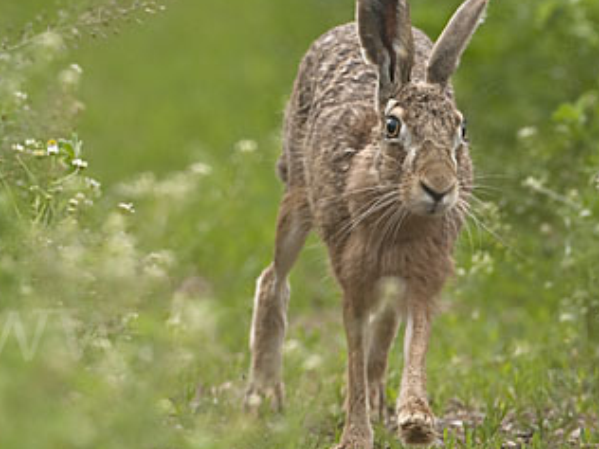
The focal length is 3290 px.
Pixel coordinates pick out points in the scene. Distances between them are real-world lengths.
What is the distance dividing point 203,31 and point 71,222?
85.9 feet

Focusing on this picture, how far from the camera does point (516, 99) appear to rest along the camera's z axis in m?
24.7

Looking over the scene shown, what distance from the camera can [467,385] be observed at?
55.2 ft

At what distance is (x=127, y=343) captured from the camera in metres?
11.5

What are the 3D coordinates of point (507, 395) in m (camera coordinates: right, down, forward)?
(1.02, 0.84, 16.17)

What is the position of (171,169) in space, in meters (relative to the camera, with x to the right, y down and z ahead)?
(-1.03, -0.44, 26.53)

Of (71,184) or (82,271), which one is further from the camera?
(71,184)

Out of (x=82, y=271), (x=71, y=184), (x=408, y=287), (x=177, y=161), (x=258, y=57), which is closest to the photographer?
(x=82, y=271)

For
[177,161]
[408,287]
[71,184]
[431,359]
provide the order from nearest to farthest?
[71,184] < [408,287] < [431,359] < [177,161]

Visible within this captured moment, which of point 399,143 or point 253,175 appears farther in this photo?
point 253,175

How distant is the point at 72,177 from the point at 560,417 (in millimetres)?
3350

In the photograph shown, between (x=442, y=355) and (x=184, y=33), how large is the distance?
65.8 ft

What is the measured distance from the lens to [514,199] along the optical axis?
19410 mm

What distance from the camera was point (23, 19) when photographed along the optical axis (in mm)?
33120

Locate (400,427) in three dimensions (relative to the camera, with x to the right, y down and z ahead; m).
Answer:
(0.42, 0.84, 13.63)

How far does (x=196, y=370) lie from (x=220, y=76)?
646 inches

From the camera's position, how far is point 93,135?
2914cm

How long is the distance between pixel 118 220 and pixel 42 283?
482mm

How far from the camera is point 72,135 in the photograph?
1339 centimetres

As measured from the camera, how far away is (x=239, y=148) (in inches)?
713

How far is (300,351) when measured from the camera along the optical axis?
16769 millimetres

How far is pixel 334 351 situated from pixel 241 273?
2695 millimetres

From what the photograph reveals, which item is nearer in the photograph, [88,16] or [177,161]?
[88,16]
